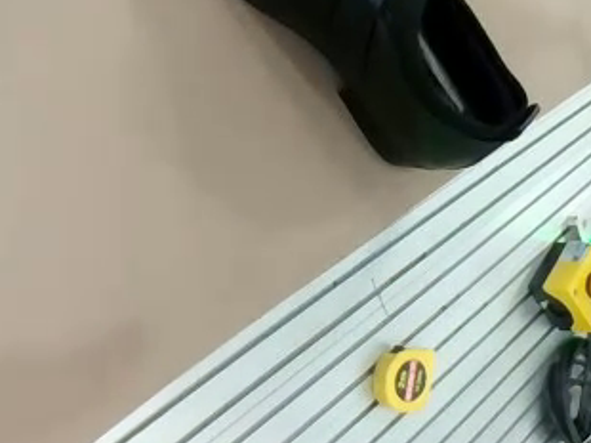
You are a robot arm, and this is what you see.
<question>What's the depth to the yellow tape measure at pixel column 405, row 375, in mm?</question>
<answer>Estimated at 621 millimetres.</answer>
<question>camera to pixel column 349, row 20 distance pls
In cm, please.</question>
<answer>Estimated at 34.8 centimetres.</answer>
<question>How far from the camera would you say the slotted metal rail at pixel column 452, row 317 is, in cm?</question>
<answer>Approximately 68.0 centimetres.</answer>
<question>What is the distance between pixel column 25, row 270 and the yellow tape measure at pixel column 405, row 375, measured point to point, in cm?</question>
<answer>It's about 39.7 centimetres.</answer>
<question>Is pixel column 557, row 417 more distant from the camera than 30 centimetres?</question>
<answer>Yep.</answer>
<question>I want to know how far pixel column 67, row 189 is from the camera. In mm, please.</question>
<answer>Looks like 333 millimetres.</answer>
